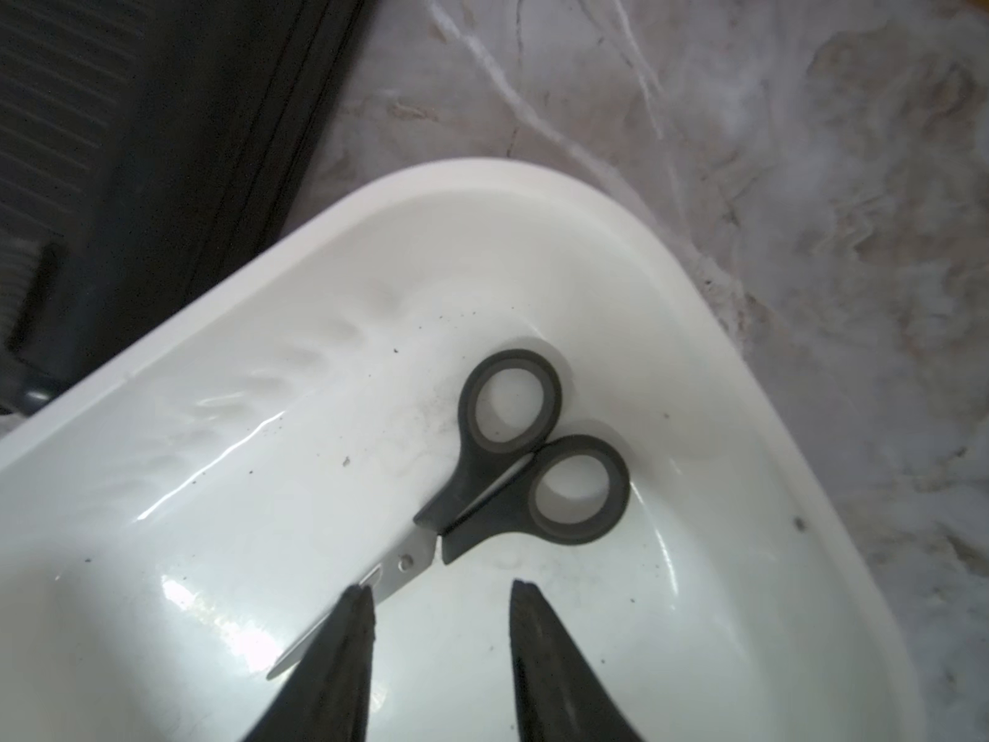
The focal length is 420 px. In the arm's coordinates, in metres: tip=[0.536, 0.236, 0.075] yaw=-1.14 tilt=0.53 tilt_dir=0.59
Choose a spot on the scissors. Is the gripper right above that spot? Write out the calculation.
Scissors: pixel (454, 519)
Spot straight below the gripper: (458, 537)
Gap right in the picture ≈ -0.002 m
Gap up in the picture ≈ 0.006 m
Picture right, in the arm's axes = (cos(yaw), sin(yaw)) = (cos(-1.14), sin(-1.14)) = (0.418, -0.909)
Picture up, in the arm's axes = (-sin(yaw), cos(yaw)) = (0.909, 0.418)
Move = gap right * picture right + gap up * picture up = -0.002 * (0.418, -0.909) + 0.006 * (0.909, 0.418) = (0.005, 0.004) m
Goal = tip + move = (0.536, 0.236) + (0.005, 0.004) = (0.541, 0.240) m
Length of the move = sqrt(0.005^2 + 0.004^2) = 0.006 m
Lined up (within 0.02 m)? 0.006 < 0.02, so yes
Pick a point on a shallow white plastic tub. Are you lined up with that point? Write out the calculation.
Shallow white plastic tub: pixel (87, 596)
Spot straight below the gripper: (458, 537)
Gap right in the picture ≈ -0.141 m
Gap up in the picture ≈ -0.027 m
Picture right, in the arm's axes = (cos(yaw), sin(yaw)) = (cos(-1.14), sin(-1.14)) = (0.418, -0.909)
Picture up, in the arm's axes = (-sin(yaw), cos(yaw)) = (0.909, 0.418)
Move = gap right * picture right + gap up * picture up = -0.141 * (0.418, -0.909) + (-0.027) * (0.909, 0.418) = (-0.083, 0.117) m
Goal = tip + move = (0.536, 0.236) + (-0.083, 0.117) = (0.453, 0.353) m
Length of the move = sqrt((-0.083)^2 + 0.117^2) = 0.143 m
Lined up (within 0.02 m)? 0.143 >= 0.02, so no
